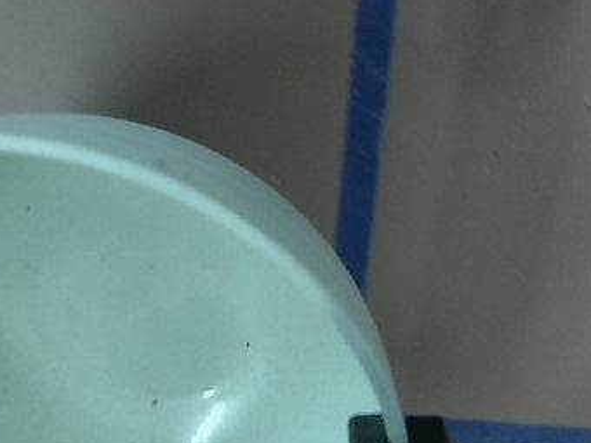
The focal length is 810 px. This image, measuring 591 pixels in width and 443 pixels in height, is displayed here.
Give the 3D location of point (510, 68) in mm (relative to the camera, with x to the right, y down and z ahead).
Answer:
(57, -40, 208)

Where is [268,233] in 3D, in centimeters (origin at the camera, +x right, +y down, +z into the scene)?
(-0.5, 0.2, 14.0)

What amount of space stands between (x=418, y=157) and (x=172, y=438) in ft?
0.319

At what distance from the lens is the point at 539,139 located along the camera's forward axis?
0.706 ft

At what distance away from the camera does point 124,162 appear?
0.136m

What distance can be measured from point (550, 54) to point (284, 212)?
0.312 feet

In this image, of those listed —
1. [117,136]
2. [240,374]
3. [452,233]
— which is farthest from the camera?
[452,233]

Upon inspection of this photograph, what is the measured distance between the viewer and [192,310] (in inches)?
7.76

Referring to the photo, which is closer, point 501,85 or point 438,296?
point 501,85

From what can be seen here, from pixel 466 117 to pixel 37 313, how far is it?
120 mm

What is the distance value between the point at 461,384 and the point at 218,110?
110mm

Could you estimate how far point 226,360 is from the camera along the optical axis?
0.202 meters

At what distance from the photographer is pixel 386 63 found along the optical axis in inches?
8.28

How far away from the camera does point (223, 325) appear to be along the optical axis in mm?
198

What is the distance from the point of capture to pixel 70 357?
203 mm

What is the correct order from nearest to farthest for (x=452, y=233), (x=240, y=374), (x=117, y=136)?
(x=117, y=136) → (x=240, y=374) → (x=452, y=233)

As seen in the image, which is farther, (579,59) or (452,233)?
(452,233)

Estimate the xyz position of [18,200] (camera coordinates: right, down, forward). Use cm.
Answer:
(-6.0, -0.5, 17.7)

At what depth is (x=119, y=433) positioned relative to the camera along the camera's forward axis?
0.207 meters

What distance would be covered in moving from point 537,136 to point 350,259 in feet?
0.206

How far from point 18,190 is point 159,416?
2.73 inches

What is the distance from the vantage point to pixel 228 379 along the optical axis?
20.4 cm
